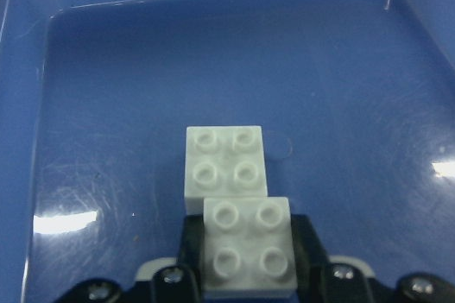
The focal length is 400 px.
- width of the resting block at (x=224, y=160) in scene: 0.032 m
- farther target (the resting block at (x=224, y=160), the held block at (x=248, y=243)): The resting block
